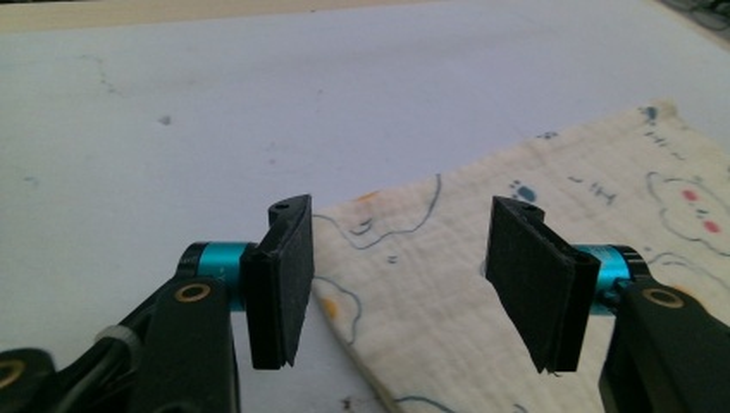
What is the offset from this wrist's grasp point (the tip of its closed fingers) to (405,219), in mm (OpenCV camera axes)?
(9, -1, 60)

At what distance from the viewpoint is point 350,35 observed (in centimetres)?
26.6

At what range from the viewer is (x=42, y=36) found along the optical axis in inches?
8.19

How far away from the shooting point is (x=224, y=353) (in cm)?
5.3

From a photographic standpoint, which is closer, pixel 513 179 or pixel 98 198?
pixel 98 198

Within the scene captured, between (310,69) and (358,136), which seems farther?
(310,69)

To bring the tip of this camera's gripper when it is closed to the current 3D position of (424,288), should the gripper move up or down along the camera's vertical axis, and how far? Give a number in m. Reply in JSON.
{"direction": "down", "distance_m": 0.026}

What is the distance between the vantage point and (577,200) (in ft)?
0.663

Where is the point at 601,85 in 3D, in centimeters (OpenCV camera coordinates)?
(18.3, -9.4, 28.6)

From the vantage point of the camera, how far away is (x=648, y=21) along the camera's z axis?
15.33 inches

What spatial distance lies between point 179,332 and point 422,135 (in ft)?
0.584

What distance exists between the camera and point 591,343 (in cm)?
14.5

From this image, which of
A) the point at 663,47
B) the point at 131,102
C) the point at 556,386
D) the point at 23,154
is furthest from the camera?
the point at 663,47

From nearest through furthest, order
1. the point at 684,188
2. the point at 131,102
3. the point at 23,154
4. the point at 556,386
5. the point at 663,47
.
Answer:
the point at 556,386 → the point at 23,154 → the point at 131,102 → the point at 684,188 → the point at 663,47

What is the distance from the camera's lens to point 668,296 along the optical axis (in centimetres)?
6.5

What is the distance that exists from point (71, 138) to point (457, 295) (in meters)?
0.185

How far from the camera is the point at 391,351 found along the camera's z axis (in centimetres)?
13.6

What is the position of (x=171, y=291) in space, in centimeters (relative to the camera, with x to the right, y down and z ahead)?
(-3.4, 1.5, 6.6)

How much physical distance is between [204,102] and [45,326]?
0.123 metres

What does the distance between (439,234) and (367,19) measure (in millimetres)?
195

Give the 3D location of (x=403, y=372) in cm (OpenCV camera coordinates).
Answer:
(1.4, 5.9, 13.2)

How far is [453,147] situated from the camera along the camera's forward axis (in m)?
0.211

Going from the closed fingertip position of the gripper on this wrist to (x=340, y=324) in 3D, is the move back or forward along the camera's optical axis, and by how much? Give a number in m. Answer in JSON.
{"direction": "forward", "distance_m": 0.025}

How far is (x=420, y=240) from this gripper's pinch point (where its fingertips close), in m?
0.057

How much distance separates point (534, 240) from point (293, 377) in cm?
9.0
